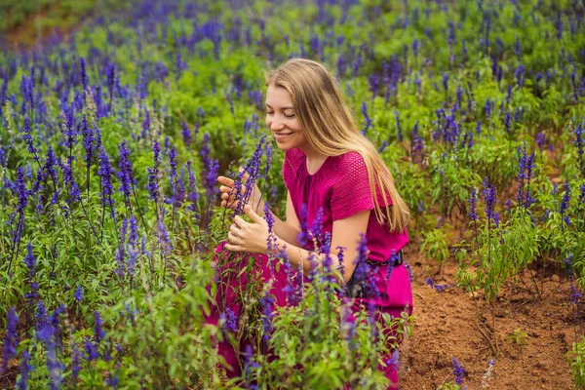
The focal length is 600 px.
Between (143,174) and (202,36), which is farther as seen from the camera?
(202,36)

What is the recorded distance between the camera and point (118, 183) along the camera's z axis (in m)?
4.36

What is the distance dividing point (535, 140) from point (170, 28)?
22.2ft

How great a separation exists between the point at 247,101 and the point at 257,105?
1.74ft

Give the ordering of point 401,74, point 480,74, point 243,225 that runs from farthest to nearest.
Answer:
point 401,74 > point 480,74 > point 243,225

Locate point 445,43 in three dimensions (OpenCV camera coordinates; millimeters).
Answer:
(1858, -1846, 7363)

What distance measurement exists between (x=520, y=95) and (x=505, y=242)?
2.40 meters

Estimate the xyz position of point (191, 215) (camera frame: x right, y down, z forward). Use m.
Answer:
(-0.70, 0.14, 4.17)

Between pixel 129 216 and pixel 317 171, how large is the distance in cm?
124

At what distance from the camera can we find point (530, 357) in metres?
3.38

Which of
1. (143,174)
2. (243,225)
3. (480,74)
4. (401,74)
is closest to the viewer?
(243,225)

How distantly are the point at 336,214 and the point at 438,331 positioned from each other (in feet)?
3.90

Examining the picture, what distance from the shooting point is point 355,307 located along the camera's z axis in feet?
9.55

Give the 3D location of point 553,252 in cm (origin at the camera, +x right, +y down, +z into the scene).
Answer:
(168, 37, 390)

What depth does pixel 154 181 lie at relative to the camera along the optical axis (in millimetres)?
2895

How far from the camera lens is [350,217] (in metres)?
3.03

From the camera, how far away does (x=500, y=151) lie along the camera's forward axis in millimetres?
4488

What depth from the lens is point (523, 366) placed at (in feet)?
10.9

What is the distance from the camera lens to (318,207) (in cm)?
327

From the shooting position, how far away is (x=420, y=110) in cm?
540

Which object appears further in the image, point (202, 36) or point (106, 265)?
point (202, 36)

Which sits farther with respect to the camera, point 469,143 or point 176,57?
point 176,57

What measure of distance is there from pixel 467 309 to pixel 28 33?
47.1 ft
